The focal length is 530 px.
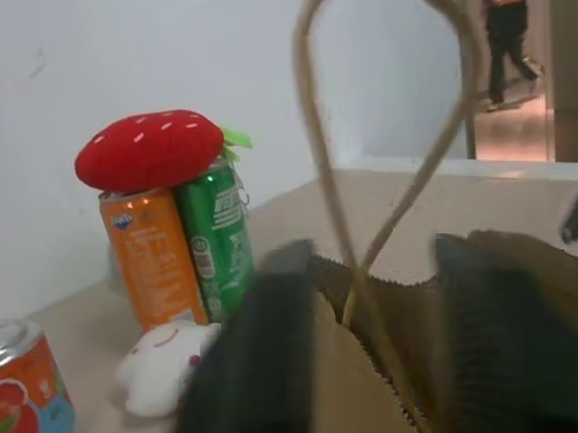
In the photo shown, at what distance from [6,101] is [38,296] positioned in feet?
0.677

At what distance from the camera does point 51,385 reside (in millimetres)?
354

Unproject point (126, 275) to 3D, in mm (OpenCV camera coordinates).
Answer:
(-127, 46, 426)

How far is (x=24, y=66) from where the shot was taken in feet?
1.869

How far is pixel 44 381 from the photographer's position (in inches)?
13.76

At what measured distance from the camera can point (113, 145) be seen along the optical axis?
1.307 feet

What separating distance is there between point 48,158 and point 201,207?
244 millimetres

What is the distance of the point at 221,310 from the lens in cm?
45.1

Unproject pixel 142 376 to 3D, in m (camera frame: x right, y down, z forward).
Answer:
(-0.099, 0.109, 0.367)

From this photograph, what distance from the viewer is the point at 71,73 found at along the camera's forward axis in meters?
0.602

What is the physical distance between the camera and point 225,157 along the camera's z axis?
0.437 m

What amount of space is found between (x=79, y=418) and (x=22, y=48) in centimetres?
38.5

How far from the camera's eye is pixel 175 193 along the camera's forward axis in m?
0.444

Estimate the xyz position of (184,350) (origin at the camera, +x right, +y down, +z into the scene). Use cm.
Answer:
(-7.3, 9.4, 37.5)

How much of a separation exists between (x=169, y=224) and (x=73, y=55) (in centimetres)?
29.2

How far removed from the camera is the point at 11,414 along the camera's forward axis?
0.332 m
